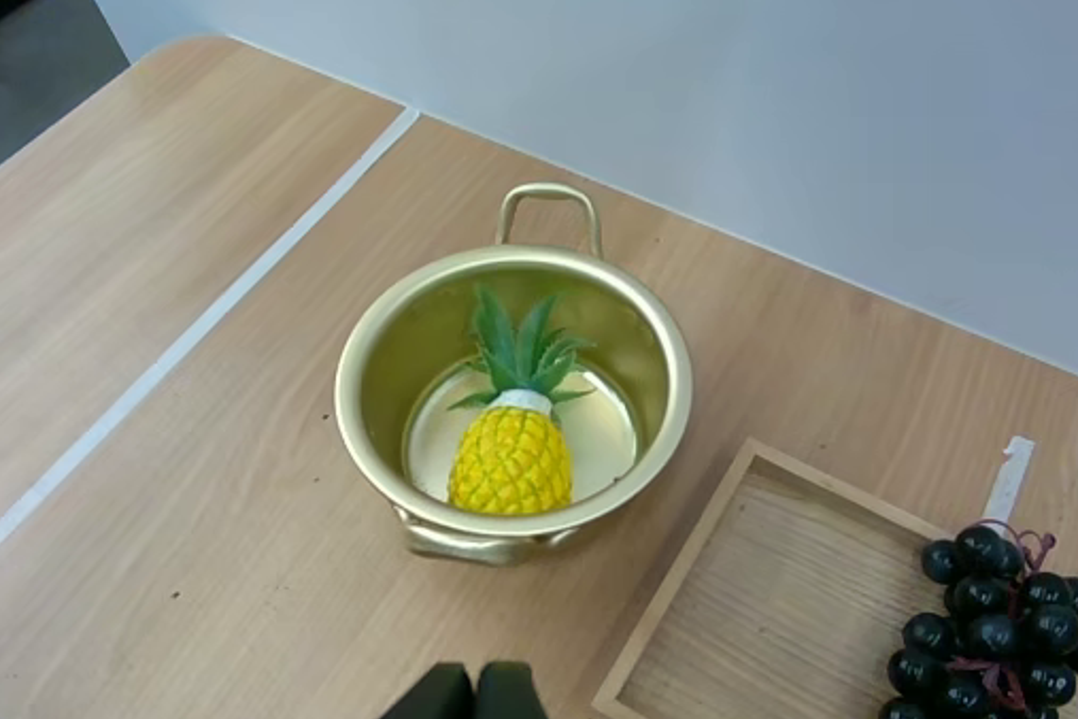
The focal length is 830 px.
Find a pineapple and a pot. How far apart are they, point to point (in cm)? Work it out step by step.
Pineapple: at (511, 466), depth ≈ 37.7 cm
Pot: at (411, 343), depth ≈ 42.9 cm
Difference in the image plane ≈ 8.5 cm
Depth difference = 42.9 - 37.7 = 5.2 cm
Total distance = √(difference in the image plane² + depth difference²) = √(8.5² + 5.2²) = 10.0 cm
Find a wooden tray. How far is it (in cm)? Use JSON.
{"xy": [751, 666], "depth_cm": 38.1}
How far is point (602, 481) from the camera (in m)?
0.434
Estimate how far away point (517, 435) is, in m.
0.387
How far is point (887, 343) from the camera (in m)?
0.482
